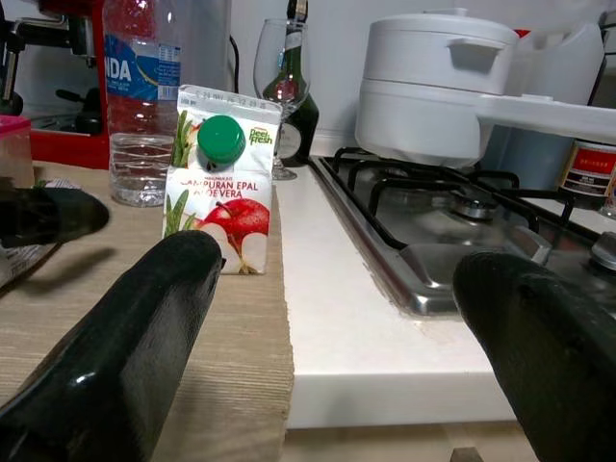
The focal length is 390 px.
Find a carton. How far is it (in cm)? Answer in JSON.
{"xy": [222, 184], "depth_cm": 23.4}
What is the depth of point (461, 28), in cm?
41.6
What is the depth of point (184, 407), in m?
0.160
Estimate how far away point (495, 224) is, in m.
0.374
